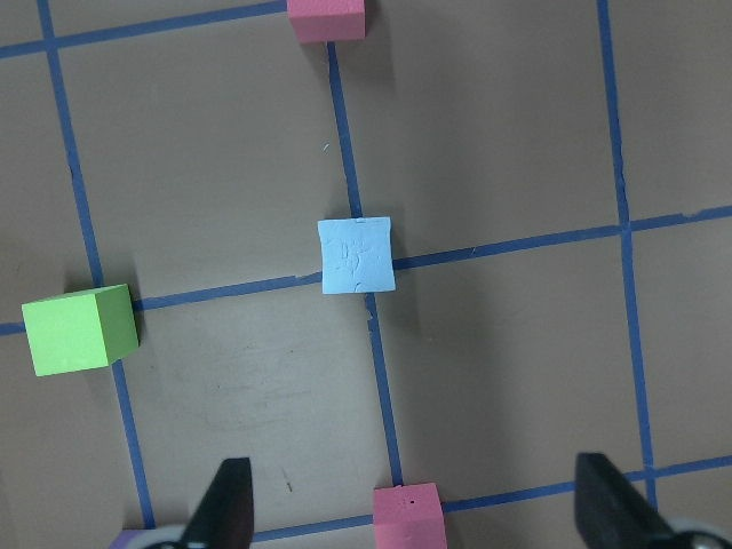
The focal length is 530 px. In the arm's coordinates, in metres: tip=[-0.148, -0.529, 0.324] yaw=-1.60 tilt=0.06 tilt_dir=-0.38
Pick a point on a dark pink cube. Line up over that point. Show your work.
Dark pink cube: at (410, 516)
Where the gripper would land: (378, 318)
Gap right in the image ≈ 0.023 m
Gap up in the image ≈ -0.166 m
Image right, in the arm's axes = (cos(yaw), sin(yaw)) = (cos(-1.60), sin(-1.60)) = (-0.029, -1.000)
Image up, in the arm's axes = (-sin(yaw), cos(yaw)) = (1.000, -0.029)
Move = gap right × image right + gap up × image up = 0.023 × (-0.029, -1.000) + (-0.166) × (1.000, -0.029) = (-0.167, -0.018) m
New position = tip + move = (-0.148, -0.529) + (-0.167, -0.018) = (-0.315, -0.547) m
Length of the move = √((-0.167)² + (-0.018)²) = 0.168 m
Lined up to begin with (within 0.02 m)? 0.168 ≥ 0.02, so no
